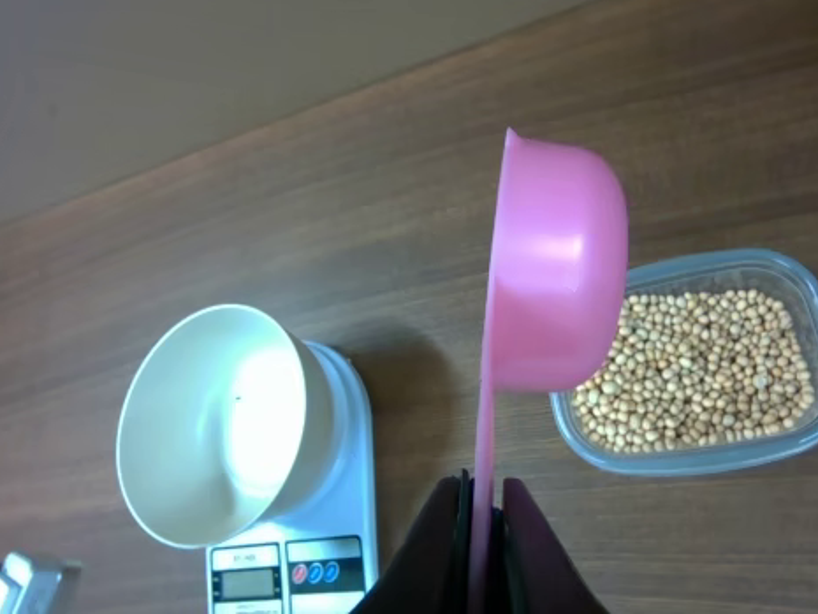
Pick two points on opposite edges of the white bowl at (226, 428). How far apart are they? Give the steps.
Real span ~ 16.8 cm
Edge pixels: (118, 473), (322, 371)
Span in pixels = sqrt((322 - 118)**2 + (473 - 371)**2) = 228 px
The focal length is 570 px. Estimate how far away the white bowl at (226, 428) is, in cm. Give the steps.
Distance from the camera = focal length * real span / span in pixels = 570 * 16.8 / 228 = 42.0 cm
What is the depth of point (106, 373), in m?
0.594
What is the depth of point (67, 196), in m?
0.703
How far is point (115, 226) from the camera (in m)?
0.662
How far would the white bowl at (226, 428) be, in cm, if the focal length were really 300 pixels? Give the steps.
Distance from the camera = focal length * real span / span in pixels = 300 * 16.8 / 228 = 22.1 cm
